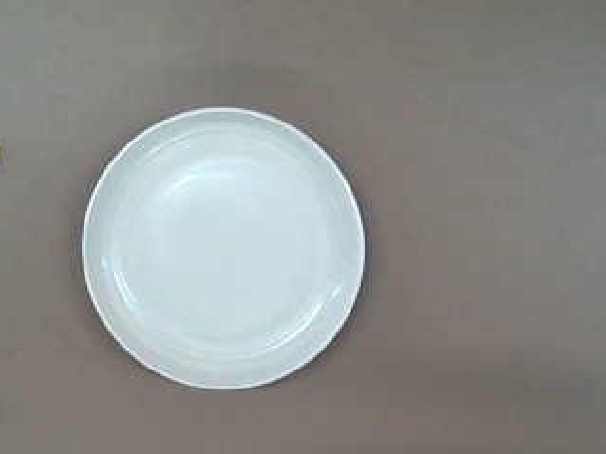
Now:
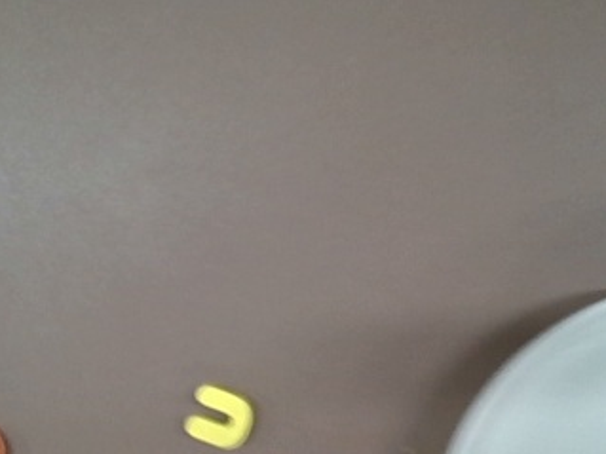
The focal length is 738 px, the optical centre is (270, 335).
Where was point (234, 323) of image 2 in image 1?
out of view
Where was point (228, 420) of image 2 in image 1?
out of view
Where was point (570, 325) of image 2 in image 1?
[169, 122]
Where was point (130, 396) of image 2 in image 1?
out of view
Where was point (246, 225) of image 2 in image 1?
[3, 37]
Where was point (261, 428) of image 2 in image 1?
[0, 161]
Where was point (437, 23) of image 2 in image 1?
out of view
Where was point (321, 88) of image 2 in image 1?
out of view
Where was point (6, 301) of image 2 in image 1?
out of view
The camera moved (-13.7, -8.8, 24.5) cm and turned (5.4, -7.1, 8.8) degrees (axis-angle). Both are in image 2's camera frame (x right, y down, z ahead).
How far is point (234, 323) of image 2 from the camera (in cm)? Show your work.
Same point in image 1: out of view, so can't triangulate
Depth ≈ 31.0 cm
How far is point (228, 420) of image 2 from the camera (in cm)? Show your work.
Same point in image 1: out of view, so can't triangulate
Depth ≈ 31.4 cm
